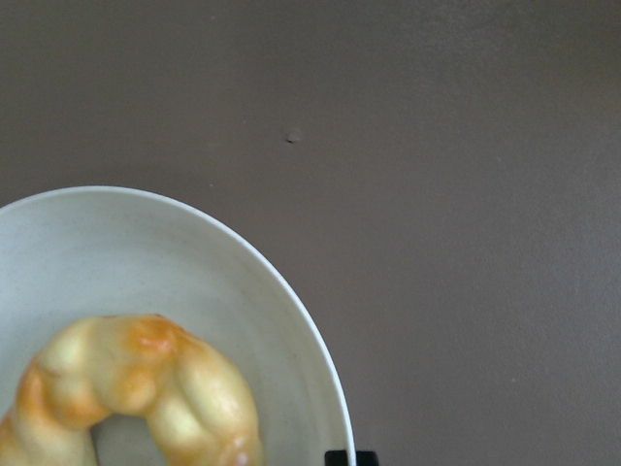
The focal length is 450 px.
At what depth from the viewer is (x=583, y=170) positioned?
0.169m

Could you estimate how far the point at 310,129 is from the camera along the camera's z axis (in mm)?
185

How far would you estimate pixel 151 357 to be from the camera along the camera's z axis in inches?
6.17

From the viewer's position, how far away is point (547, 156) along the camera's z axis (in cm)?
17.1

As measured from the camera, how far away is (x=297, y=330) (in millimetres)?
162

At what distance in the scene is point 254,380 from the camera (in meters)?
0.175

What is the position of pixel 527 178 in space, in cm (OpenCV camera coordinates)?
(8.3, -2.1, 17.2)

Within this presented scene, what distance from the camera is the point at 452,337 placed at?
173 millimetres

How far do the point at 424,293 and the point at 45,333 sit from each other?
0.158 metres

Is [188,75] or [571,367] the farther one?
[188,75]

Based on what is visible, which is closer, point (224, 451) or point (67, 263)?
point (224, 451)

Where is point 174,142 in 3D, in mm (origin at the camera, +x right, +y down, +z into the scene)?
(-59, -39, 194)

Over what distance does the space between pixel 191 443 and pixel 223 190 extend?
3.81 inches

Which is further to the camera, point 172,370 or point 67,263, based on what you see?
point 67,263

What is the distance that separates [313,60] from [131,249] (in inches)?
4.25

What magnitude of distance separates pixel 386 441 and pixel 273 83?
15.2 centimetres

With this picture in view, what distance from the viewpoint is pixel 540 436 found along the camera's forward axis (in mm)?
167

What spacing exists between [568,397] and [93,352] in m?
0.174

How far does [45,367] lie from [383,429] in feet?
0.414

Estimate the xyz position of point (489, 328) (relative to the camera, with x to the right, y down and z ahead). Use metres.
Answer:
(0.068, 0.037, 0.172)

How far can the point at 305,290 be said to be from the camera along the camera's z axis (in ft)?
0.599
